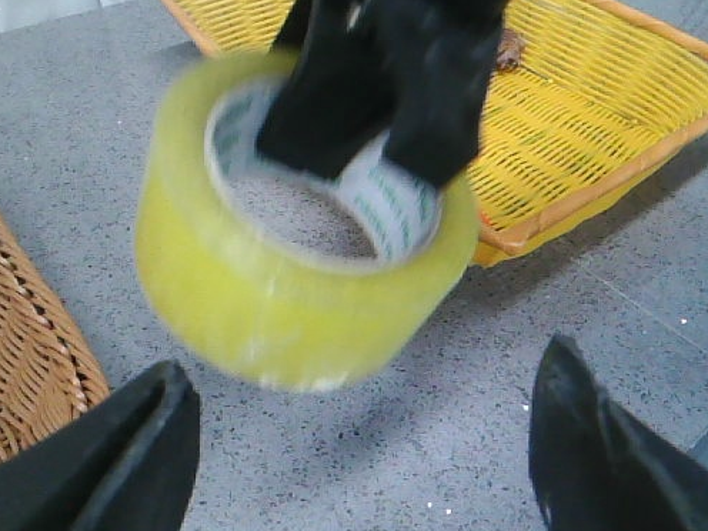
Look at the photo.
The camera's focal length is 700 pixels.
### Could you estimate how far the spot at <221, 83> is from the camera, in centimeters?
Close to 22.7 centimeters.

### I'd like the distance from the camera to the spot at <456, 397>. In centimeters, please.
The depth is 36.2 centimeters.

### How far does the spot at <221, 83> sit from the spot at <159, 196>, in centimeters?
Around 4.7 centimeters, point to point.

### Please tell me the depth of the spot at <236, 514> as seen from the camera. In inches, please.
The camera is 12.5 inches from the spot at <236, 514>.

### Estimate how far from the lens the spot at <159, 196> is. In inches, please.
That's 8.0 inches.

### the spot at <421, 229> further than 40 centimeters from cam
No

